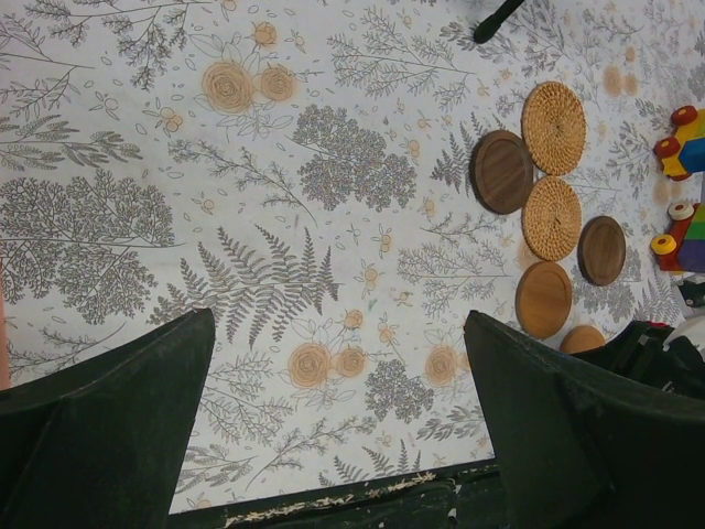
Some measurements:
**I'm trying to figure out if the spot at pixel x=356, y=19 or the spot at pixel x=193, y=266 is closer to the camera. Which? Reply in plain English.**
The spot at pixel x=193, y=266 is the nearer one.

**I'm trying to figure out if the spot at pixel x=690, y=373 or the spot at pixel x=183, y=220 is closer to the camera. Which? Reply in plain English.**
The spot at pixel x=183, y=220 is the nearer one.

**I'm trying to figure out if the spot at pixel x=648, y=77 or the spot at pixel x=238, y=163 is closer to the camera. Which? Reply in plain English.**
The spot at pixel x=238, y=163 is the nearer one.

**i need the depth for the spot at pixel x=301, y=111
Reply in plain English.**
Somewhere near 14.3 in.

